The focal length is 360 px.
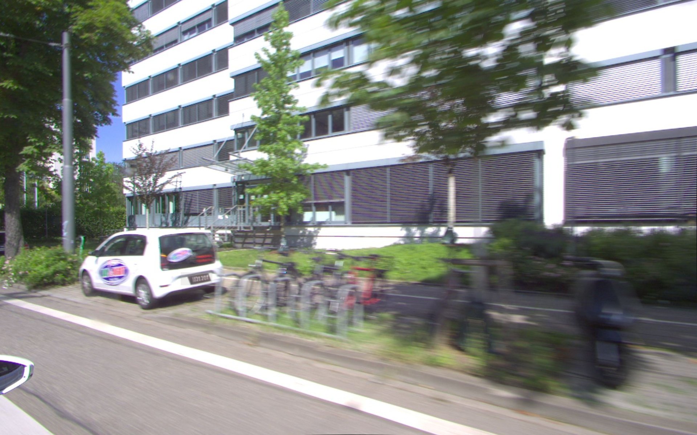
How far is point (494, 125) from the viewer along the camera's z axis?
4.24 meters

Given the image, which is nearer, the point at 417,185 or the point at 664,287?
the point at 664,287

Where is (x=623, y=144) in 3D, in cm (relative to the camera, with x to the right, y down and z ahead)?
(997, -279, 1293)

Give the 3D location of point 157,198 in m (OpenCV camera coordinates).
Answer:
(-15.91, -2.02, 29.55)

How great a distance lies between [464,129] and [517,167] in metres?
10.5

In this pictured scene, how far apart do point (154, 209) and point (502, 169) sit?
27.2 m

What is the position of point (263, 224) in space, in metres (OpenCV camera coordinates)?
(-4.89, 0.02, 20.49)

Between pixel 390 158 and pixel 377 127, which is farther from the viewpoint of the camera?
pixel 390 158

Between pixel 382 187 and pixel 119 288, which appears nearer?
pixel 119 288

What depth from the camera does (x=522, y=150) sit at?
43.2ft

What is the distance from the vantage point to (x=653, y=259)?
7.76 m

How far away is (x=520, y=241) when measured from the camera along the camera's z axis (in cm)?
882

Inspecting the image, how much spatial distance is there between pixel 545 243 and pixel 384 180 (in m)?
9.12

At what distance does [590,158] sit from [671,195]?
2742 millimetres

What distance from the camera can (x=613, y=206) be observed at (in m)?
13.1

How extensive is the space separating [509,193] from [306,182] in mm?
10178

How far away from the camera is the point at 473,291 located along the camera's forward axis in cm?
780

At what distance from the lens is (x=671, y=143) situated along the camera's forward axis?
12.3 metres

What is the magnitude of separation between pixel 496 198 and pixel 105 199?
93.5ft

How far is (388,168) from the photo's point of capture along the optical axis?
16175mm

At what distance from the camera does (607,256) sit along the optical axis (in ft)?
24.9

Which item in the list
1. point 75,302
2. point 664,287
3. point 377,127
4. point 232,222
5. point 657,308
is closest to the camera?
point 377,127

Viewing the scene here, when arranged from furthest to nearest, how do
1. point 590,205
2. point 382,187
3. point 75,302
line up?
point 382,187 > point 590,205 > point 75,302
